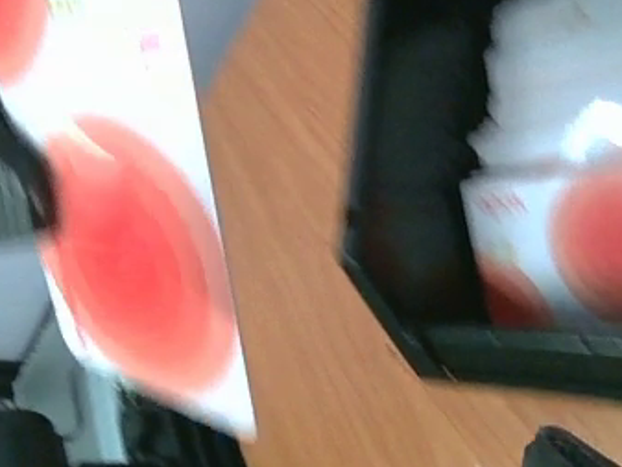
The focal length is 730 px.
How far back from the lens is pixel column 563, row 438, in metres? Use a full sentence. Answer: The image puts pixel column 563, row 438 at a depth of 0.089 m.
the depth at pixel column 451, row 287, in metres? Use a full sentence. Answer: From the viewpoint of this photo, pixel column 451, row 287 is 0.283 m away.
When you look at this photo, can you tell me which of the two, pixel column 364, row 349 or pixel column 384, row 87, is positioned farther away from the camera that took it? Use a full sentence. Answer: Of the two, pixel column 364, row 349 and pixel column 384, row 87, the farther is pixel column 364, row 349.
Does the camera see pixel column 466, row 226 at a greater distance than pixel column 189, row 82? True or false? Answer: true
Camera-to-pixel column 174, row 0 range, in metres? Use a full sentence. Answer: The distance from the camera to pixel column 174, row 0 comes out to 0.093 m.
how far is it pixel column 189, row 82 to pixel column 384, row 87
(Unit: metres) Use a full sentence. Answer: Pixel column 384, row 87 lies at a distance from pixel column 189, row 82 of about 0.183 m.
